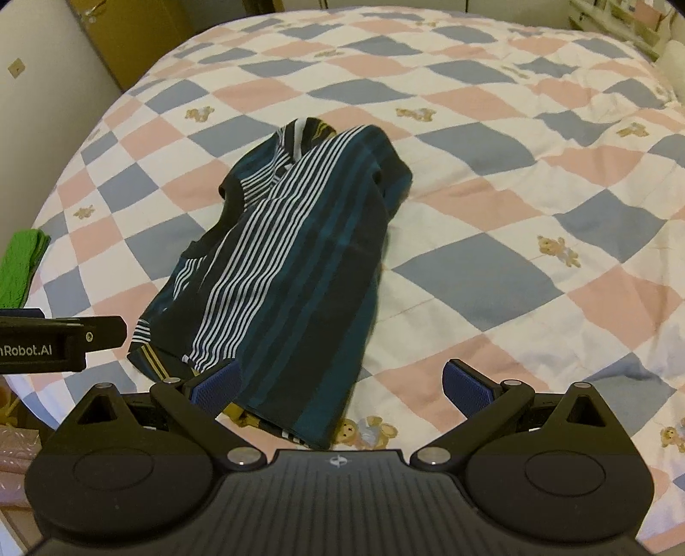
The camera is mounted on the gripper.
### Camera-to-point (517, 208) range? Answer in a sentence.
The camera sees point (517, 208) at a depth of 414 mm.

### What's nearer the camera in this picture, point (138, 219) or point (310, 270)? Answer in a sentence.
Of point (138, 219) and point (310, 270), the camera is closer to point (310, 270).

### For this image, determine the depth of point (335, 532). Answer in a sentence.
Point (335, 532) lies at roughly 38 mm from the camera.

